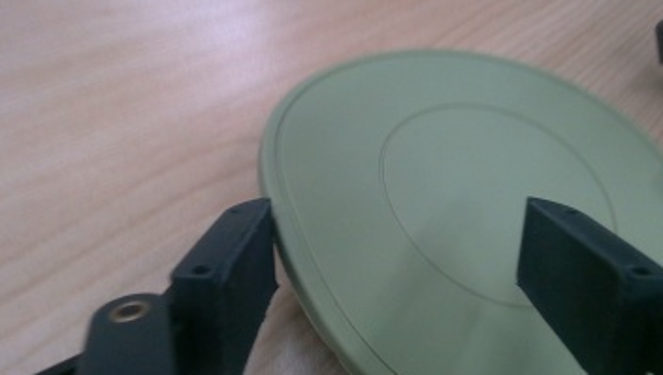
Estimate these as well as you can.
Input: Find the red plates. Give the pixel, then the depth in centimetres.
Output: I can't find the red plates in this picture.
Input: Any stacked round green plates in view? Write 1 for yes and 0 for no.
Output: 1
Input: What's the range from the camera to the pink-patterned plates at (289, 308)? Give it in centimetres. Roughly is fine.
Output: I don't see the pink-patterned plates anywhere in the frame.
